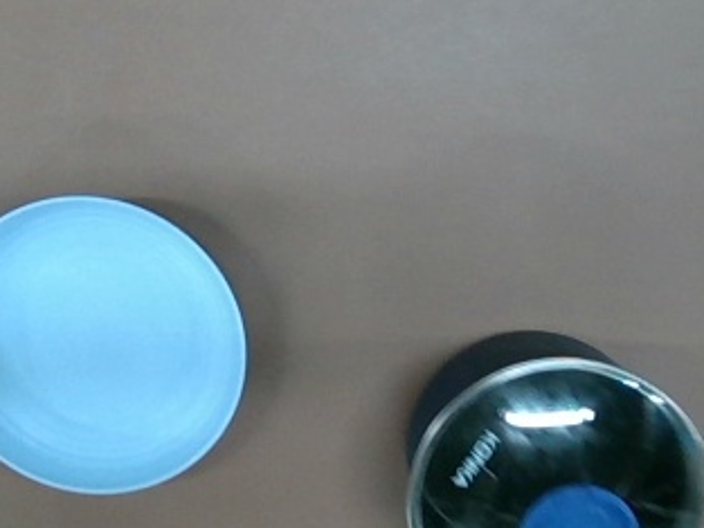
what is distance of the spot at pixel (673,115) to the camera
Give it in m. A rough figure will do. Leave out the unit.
0.55
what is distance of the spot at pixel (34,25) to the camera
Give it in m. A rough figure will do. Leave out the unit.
0.53
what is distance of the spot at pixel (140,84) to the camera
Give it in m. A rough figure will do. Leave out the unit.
0.54
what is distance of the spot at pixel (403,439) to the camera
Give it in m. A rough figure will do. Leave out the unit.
0.58
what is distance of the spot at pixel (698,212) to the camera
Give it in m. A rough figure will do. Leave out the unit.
0.56
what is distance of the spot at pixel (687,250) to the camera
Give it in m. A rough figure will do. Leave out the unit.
0.56
